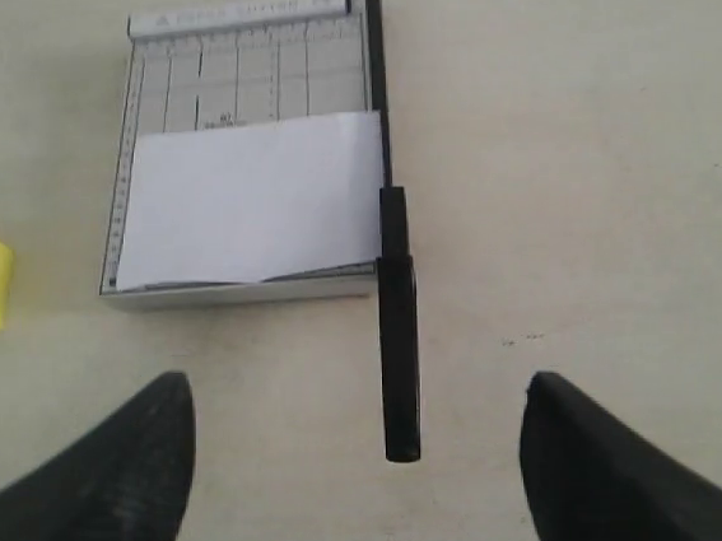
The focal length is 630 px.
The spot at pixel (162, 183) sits 42.0 cm from the camera.
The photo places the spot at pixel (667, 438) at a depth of 35.9 cm.
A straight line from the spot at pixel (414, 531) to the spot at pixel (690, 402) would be 17.2 cm long.
